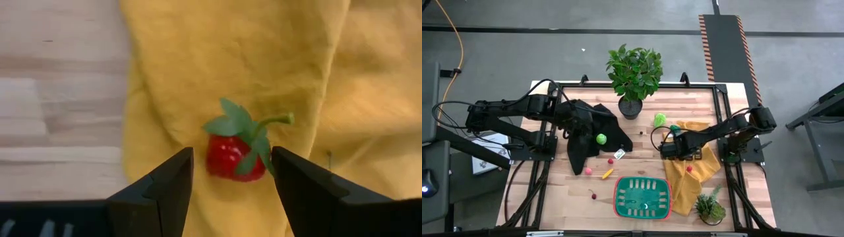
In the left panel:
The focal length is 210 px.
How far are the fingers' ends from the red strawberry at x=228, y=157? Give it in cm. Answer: 0.8 centimeters
